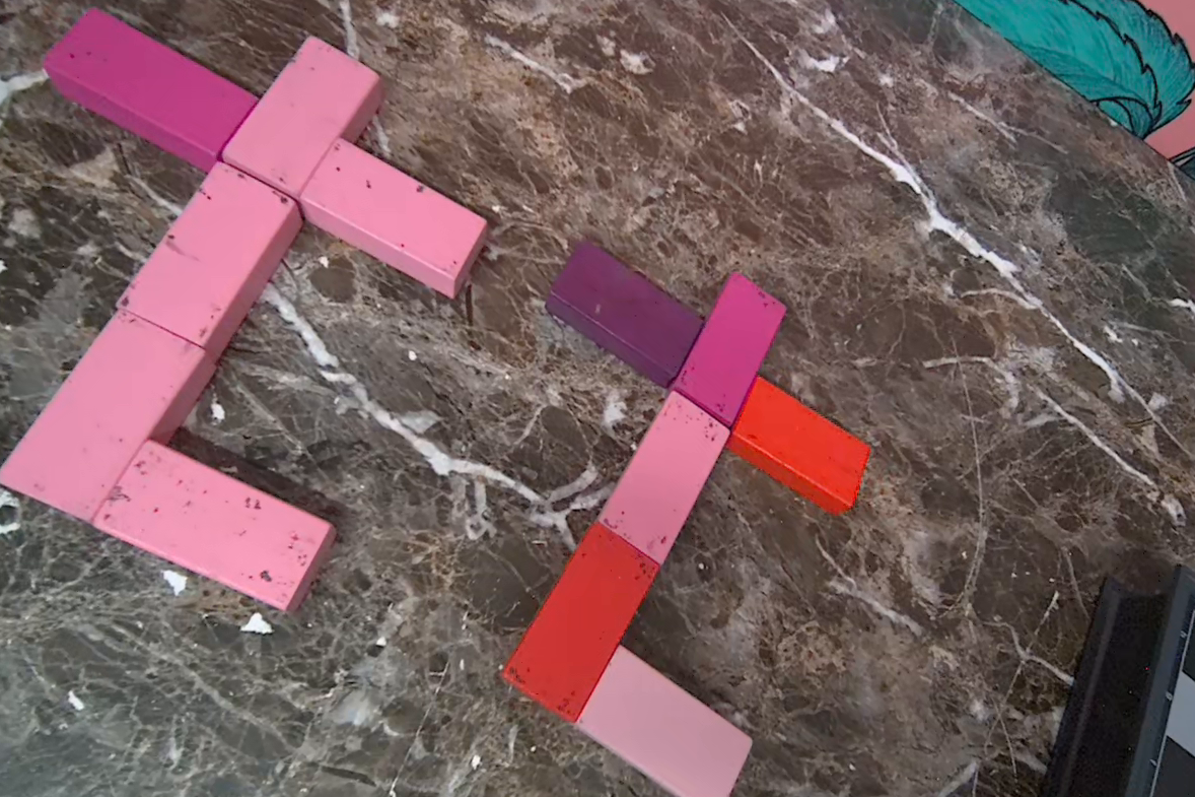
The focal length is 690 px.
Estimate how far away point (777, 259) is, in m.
0.326
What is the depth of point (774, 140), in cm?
34.2
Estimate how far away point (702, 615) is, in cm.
27.3
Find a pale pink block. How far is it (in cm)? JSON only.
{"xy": [647, 719], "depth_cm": 24.1}
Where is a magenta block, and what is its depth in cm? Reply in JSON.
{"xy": [127, 75], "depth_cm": 24.0}
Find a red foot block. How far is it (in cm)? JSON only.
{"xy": [559, 659], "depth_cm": 23.8}
